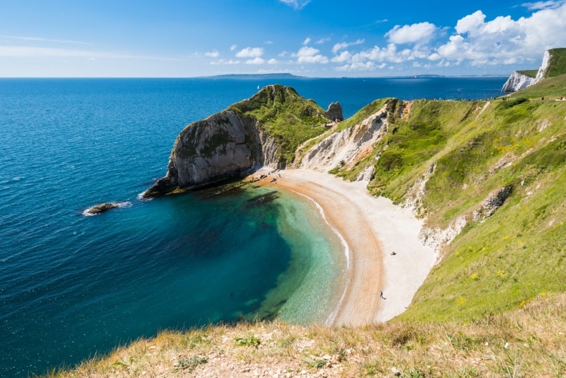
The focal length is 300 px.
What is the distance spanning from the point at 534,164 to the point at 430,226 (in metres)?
15.9

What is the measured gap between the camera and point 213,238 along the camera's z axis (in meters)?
56.8

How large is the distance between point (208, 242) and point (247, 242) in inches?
291

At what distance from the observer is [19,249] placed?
5112 cm

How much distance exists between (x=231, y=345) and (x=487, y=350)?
481 inches

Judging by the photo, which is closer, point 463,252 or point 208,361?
point 208,361

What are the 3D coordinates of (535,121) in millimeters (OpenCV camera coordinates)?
(43317, -11449, 47948)

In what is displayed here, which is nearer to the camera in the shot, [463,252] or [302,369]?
[302,369]

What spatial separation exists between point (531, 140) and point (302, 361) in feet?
170

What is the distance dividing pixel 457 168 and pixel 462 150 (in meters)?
4.60

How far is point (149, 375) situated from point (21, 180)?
8729 centimetres

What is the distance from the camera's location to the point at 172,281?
1778 inches

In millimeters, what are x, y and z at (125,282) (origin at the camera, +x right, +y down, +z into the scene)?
(-22776, 13589, 44714)

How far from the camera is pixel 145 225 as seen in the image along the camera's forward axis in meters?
61.5

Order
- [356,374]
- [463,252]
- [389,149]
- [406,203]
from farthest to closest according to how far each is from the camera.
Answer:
[389,149]
[406,203]
[463,252]
[356,374]

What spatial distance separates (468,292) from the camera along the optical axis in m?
26.2

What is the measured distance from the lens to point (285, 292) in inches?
1644

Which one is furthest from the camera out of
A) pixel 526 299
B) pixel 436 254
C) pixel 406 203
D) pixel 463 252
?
pixel 406 203

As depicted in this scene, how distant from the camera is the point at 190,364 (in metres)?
14.5

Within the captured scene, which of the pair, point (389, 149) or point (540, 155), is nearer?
point (540, 155)

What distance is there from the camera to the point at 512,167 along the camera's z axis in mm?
41112

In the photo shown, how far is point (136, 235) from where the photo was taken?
2278 inches

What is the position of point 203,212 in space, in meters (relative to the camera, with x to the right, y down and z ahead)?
(-17.63, 5.32, 67.61)
